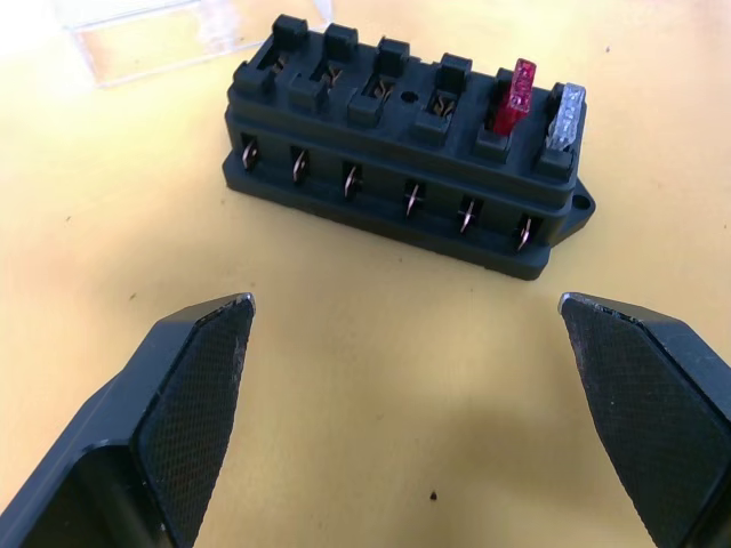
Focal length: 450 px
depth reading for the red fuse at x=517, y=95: 105 mm
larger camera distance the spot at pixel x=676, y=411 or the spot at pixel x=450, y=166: The spot at pixel x=450, y=166
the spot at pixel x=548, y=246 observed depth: 114 mm
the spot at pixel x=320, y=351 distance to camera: 108 mm
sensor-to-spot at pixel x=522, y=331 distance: 112 mm
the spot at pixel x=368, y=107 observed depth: 105 mm
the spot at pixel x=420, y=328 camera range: 113 mm
